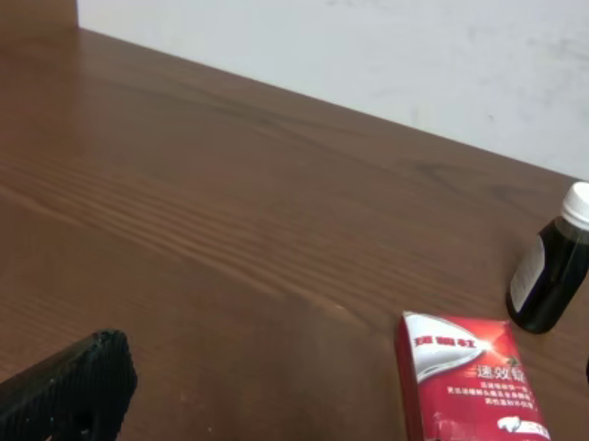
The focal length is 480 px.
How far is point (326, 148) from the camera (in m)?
0.531
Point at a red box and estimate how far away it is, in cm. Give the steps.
Pixel: (469, 397)
Edges: (401, 379), (526, 379)
Size in the image = 526 − 401 = 125 px
Physical size ≈ 6.9 cm
Depth = focal length × physical size / size in the image = 480 × 6.9 / 125 = 26.5 cm
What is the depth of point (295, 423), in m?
0.257
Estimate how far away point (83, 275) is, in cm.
31.1
